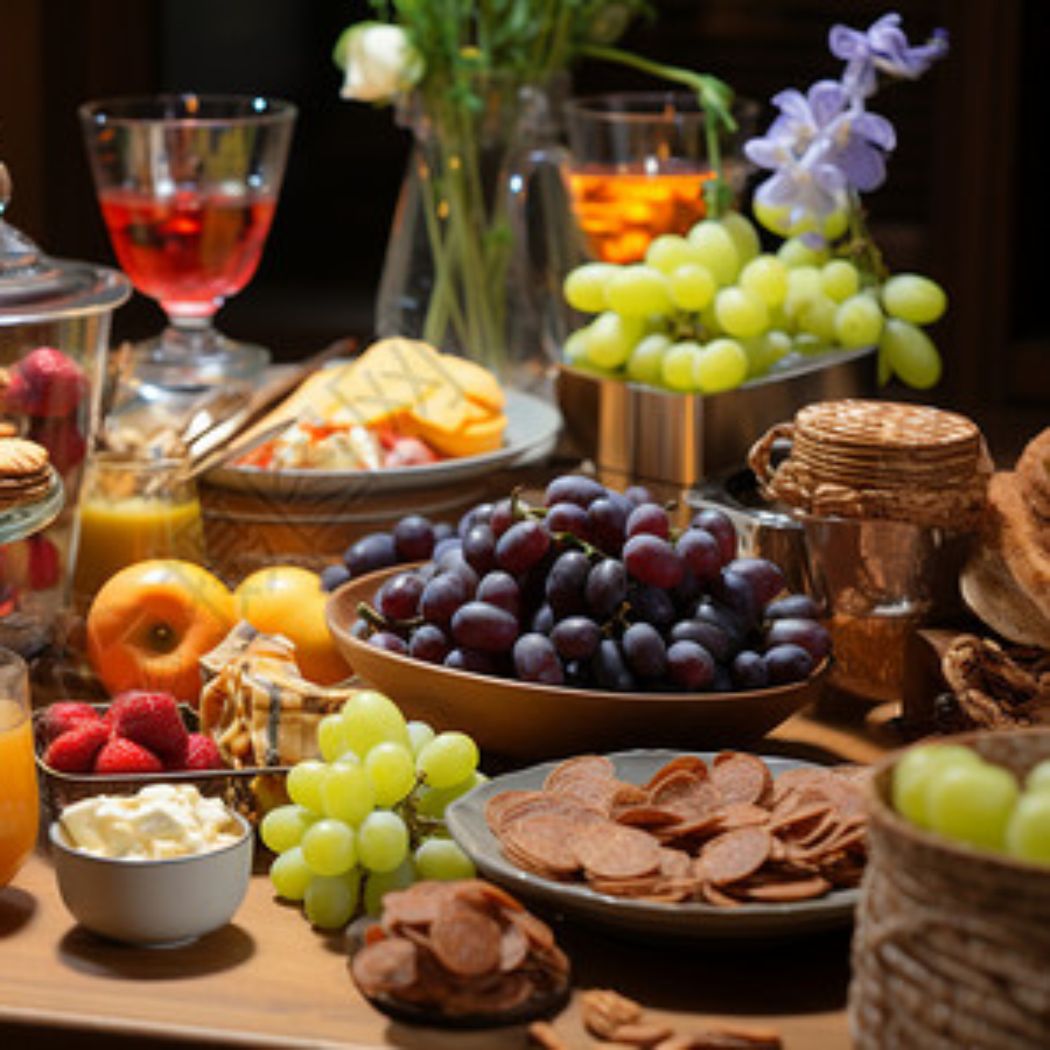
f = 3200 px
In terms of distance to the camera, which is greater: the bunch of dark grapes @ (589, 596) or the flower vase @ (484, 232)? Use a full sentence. Seen from the camera, of the bunch of dark grapes @ (589, 596) and the flower vase @ (484, 232) the further one is the flower vase.
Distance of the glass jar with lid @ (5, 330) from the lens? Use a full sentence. The glass jar with lid @ (5, 330) has a depth from the camera of 162 cm.
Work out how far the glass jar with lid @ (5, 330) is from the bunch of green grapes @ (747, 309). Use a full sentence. The bunch of green grapes @ (747, 309) lies at a distance from the glass jar with lid @ (5, 330) of about 40 cm.
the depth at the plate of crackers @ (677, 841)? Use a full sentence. The plate of crackers @ (677, 841) appears at a camera distance of 132 cm.
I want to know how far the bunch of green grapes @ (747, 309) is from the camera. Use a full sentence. The bunch of green grapes @ (747, 309) has a depth from the camera of 171 cm.
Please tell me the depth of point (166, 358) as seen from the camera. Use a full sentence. Seen from the camera, point (166, 358) lies at a depth of 188 cm.
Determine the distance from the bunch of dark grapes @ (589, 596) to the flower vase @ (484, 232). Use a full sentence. Between the bunch of dark grapes @ (589, 596) and the flower vase @ (484, 232), the distance is 55 cm.
